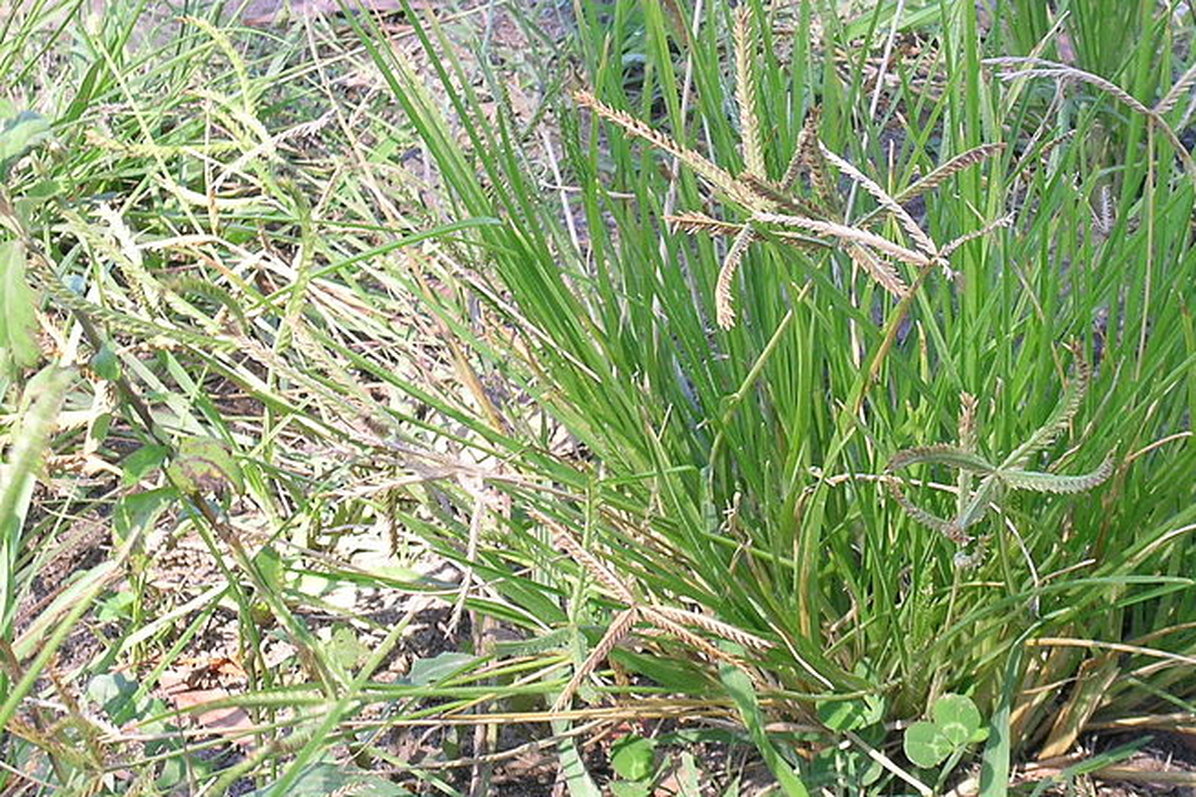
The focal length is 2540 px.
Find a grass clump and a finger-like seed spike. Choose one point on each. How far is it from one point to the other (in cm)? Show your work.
Grass clump: pixel (988, 298), depth: about 96.6 cm
Finger-like seed spike: pixel (748, 90), depth: about 80.2 cm
Offset in the image plane: about 10.6 cm
Depth offset = 96.6 - 80.2 = 16.4 cm
Straight-line distance = sqrt(offset in the image plane^2 + depth offset^2) = sqrt(10.6^2 + 16.4^2) = 19.5 cm
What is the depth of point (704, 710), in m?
1.046
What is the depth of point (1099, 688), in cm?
102.4
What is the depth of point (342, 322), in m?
1.207
